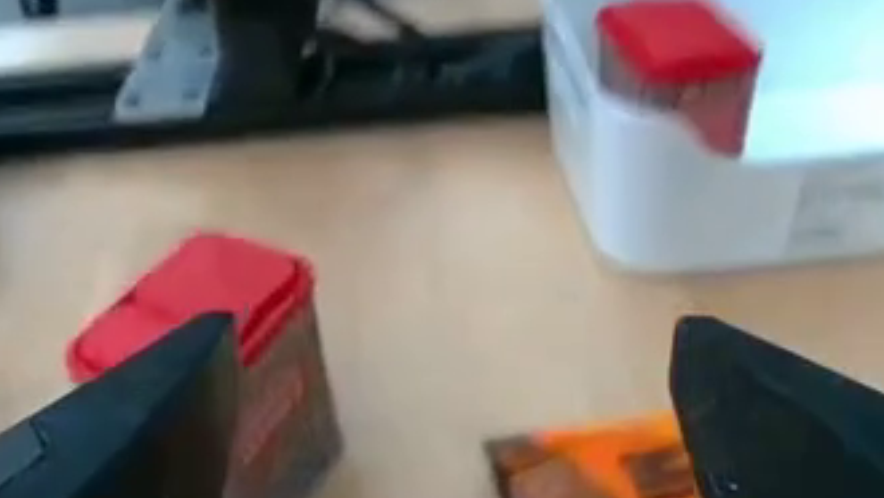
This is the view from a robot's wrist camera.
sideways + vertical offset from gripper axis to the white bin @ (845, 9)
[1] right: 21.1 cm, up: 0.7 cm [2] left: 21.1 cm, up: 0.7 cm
1
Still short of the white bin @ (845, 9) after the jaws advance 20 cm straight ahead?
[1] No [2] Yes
2
